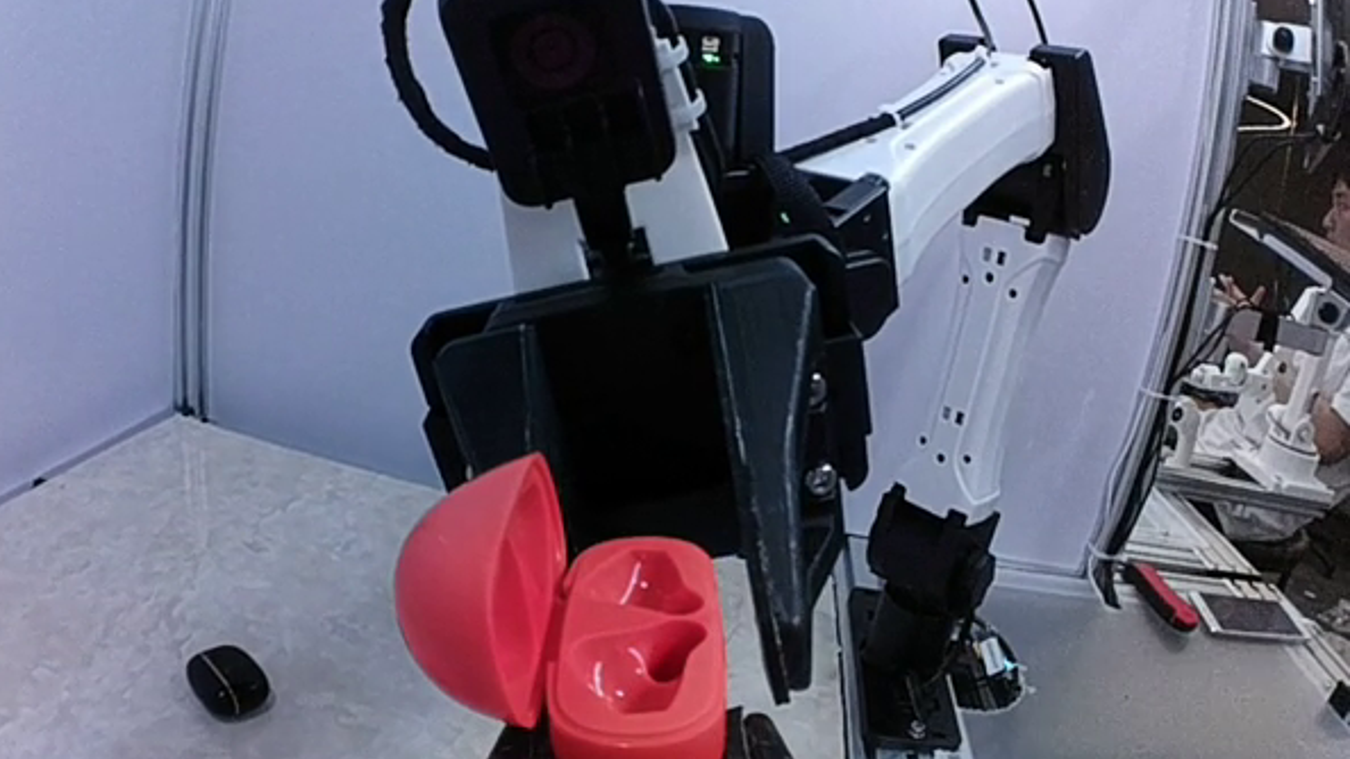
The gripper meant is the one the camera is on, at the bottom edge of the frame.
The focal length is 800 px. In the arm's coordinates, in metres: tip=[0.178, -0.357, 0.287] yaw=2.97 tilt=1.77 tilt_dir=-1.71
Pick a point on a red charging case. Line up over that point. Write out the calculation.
Red charging case: pixel (610, 646)
Spot straight below the gripper: (634, 747)
Error right in the image ≈ -0.005 m
Error up in the image ≈ -0.005 m (measured in the arm's xy plane; from this camera angle, the point appears above the landing spot)
Image right, in the arm's axes = (cos(yaw), sin(yaw)) = (cos(2.97), sin(2.97)) = (-0.985, 0.171)
Image up, in the arm's axes = (-sin(yaw), cos(yaw)) = (-0.171, -0.985)
Move = error right × image right + error up × image up = -0.005 × (-0.985, 0.171) + (-0.005) × (-0.171, -0.985) = (0.006, 0.004) m
Target = tip + move = (0.178, -0.357) + (0.006, 0.004) = (0.184, -0.353) m
Length of the move = √(0.006² + 0.004²) = 0.007 m
Lined up to begin with (within 0.02 m)? 0.007 < 0.02, so yes
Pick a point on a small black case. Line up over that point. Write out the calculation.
Small black case: pixel (230, 685)
Spot straight below the gripper: (634, 747)
Error right in the image ≈ -0.205 m
Error up in the image ≈ 0.268 m
Image right, in the arm's axes = (cos(yaw), sin(yaw)) = (cos(2.97), sin(2.97)) = (-0.985, 0.171)
Image up, in the arm's axes = (-sin(yaw), cos(yaw)) = (-0.171, -0.985)
Move = error right × image right + error up × image up = -0.205 × (-0.985, 0.171) + 0.268 × (-0.171, -0.985) = (0.156, -0.299) m
Target = tip + move = (0.178, -0.357) + (0.156, -0.299) = (0.334, -0.656) m
Length of the move = √(0.156² + (-0.299)²) = 0.337 m
Lined up to begin with (within 0.02 m)? 0.337 ≥ 0.02, so no
